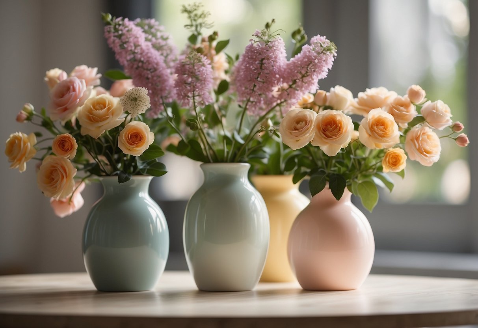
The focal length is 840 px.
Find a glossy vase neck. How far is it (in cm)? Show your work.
Position in the image: (126, 186)
Opposite edges: (103, 186), (148, 185)
Apparent size = sqrt((148 - 103)^2 + (186 - 185)^2) = 45 px
True size: about 7.4 cm
Depth = focal length * true size / apparent size = 840 * 7.4 / 45 = 138.1 cm
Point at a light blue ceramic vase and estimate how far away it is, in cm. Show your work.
Position in the image: (226, 230)
Opposite edges: (226, 163), (226, 290)
Apparent size = 290 - 163 = 127 px
True size: about 19.9 cm
Depth = focal length * true size / apparent size = 840 * 19.9 / 127 = 131.6 cm
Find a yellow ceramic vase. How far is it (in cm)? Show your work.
Position in the image: (279, 221)
Opposite edges: (278, 281), (280, 175)
Apparent size = sqrt((280 - 278)^2 + (281 - 175)^2) = 106 px
True size: about 18.8 cm
Depth = focal length * true size / apparent size = 840 * 18.8 / 106 = 149.0 cm
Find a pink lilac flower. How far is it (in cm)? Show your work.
Position in the image: (141, 62)
Opposite edges: (114, 19), (166, 101)
Apparent size = sqrt((166 - 114)^2 + (101 - 19)^2) = 97 px
True size: about 15.4 cm
Depth = focal length * true size / apparent size = 840 * 15.4 / 97 = 133.4 cm
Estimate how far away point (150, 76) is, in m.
1.334
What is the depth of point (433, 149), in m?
1.299
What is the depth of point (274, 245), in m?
1.480
